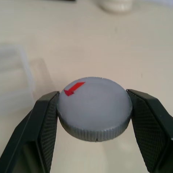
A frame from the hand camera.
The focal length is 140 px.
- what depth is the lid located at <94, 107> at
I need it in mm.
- 86 mm
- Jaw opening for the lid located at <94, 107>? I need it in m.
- 0.047 m
